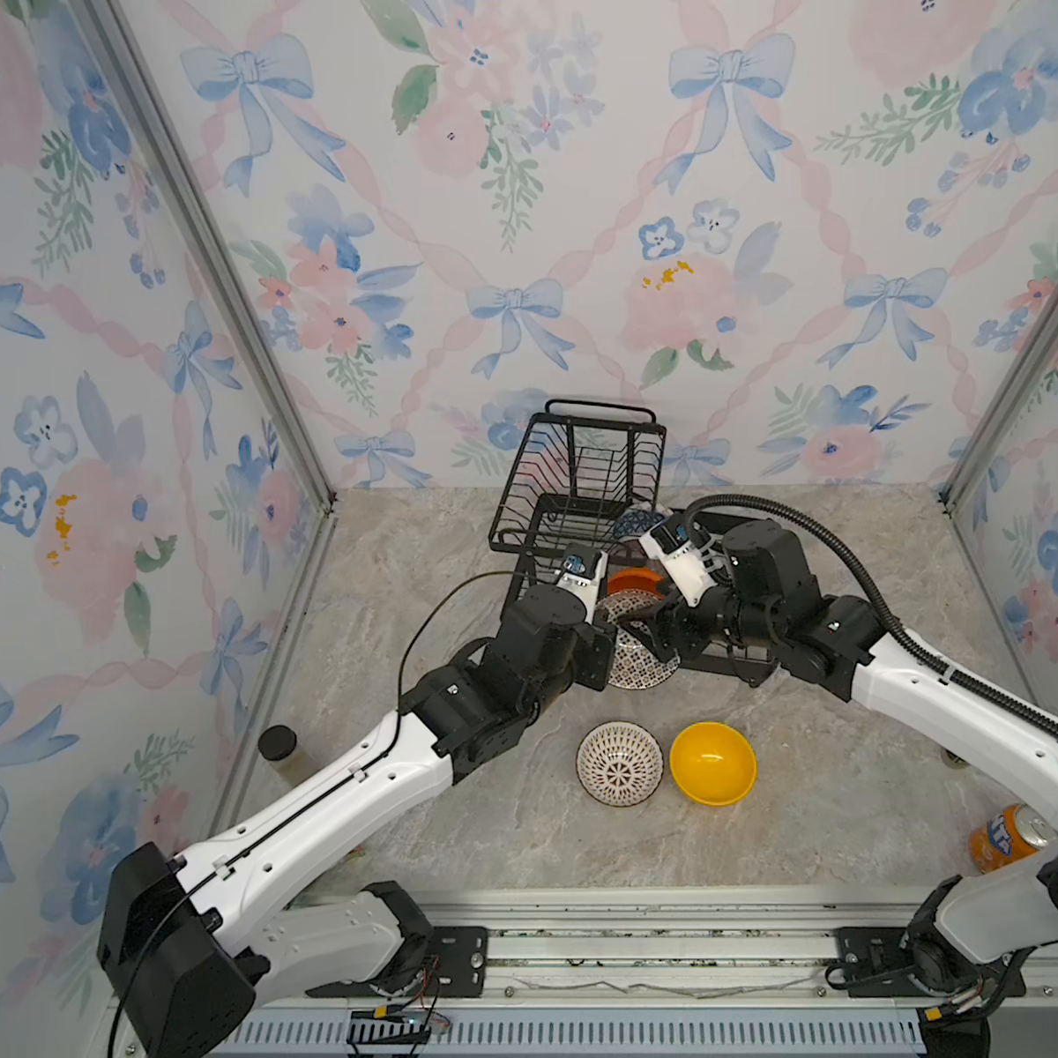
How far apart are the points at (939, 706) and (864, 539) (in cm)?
71.9
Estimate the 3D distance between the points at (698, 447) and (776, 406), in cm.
15.4
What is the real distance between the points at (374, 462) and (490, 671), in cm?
77.7
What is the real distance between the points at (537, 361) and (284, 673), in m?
0.627
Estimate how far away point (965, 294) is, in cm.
97.6
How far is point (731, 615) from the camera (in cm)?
65.4
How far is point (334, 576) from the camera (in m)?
1.112
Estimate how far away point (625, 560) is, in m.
0.818
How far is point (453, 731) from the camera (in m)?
0.508
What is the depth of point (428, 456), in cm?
119.9
